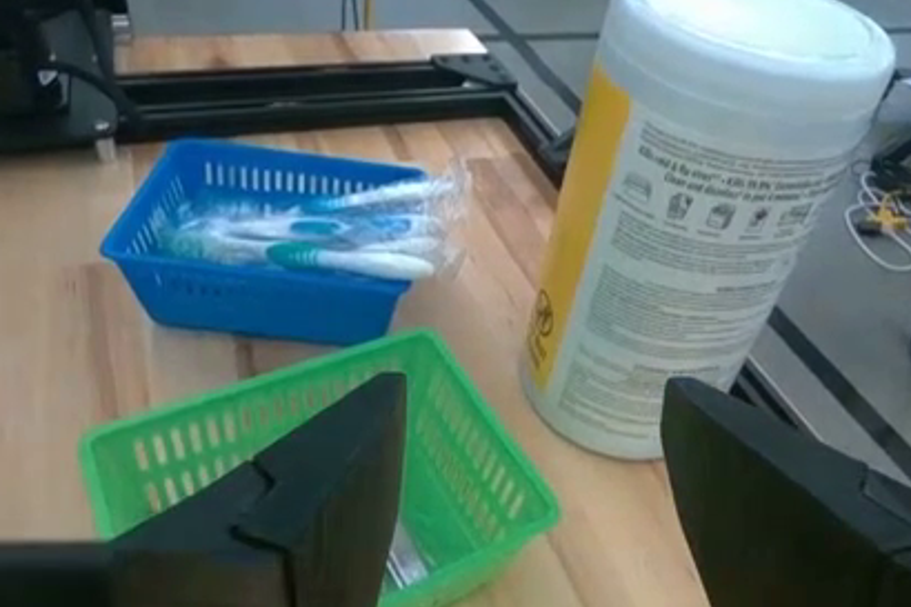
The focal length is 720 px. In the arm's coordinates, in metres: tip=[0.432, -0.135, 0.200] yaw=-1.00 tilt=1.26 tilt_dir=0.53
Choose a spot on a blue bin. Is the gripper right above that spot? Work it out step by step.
Blue bin: at (247, 299)
Going straight down, the gripper lands: below the image
Gap right in the image ≈ -0.110 m
Gap up in the image ≈ 0.205 m
Image right, in the arm's axes = (cos(yaw), sin(yaw)) = (cos(-1.00), sin(-1.00)) = (0.540, -0.841)
Image up, in the arm's axes = (-sin(yaw), cos(yaw)) = (0.841, 0.540)
Move = gap right × image right + gap up × image up = -0.110 × (0.540, -0.841) + 0.205 × (0.841, 0.540) = (0.113, 0.203) m
Goal = tip + move = (0.432, -0.135) + (0.113, 0.203) = (0.545, 0.068) m
Length of the move = √(0.113² + 0.203²) = 0.232 m
Lined up (within 0.02 m)? 0.232 ≥ 0.02, so no
